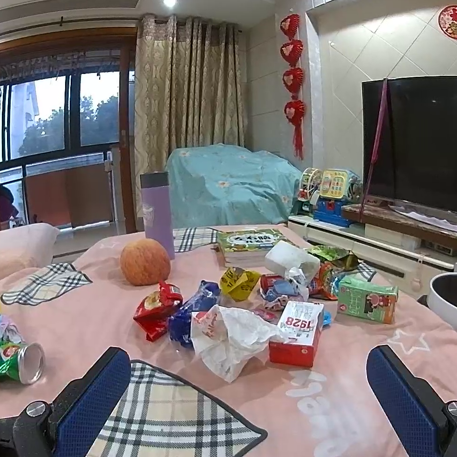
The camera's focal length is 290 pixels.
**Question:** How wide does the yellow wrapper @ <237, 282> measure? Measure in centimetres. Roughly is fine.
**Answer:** 5 centimetres

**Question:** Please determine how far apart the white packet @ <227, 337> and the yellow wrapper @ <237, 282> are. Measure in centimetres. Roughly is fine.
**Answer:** 17 centimetres

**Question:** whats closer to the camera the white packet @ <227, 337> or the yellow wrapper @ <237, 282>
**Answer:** The white packet

